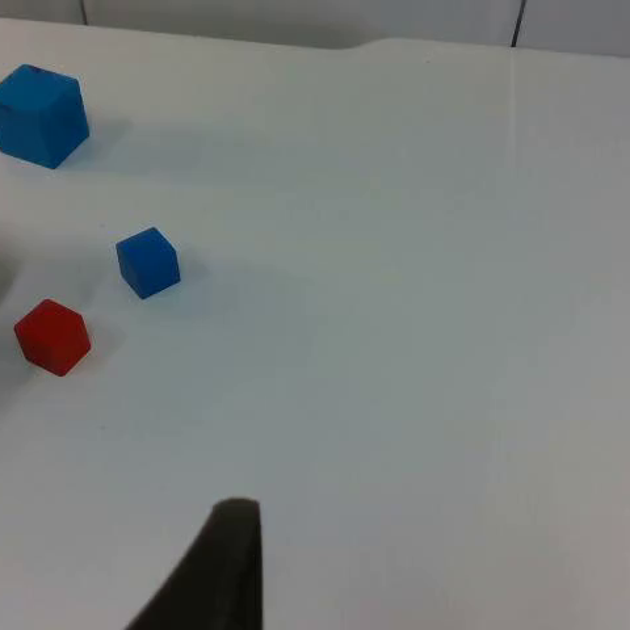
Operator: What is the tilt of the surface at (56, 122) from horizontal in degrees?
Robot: 89 deg
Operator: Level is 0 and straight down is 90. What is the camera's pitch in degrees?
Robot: 48 deg
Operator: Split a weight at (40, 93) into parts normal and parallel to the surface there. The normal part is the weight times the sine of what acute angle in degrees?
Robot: 89 deg
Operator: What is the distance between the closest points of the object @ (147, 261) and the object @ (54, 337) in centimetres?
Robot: 5 cm
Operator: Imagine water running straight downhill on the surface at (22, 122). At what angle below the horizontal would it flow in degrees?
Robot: 88 deg
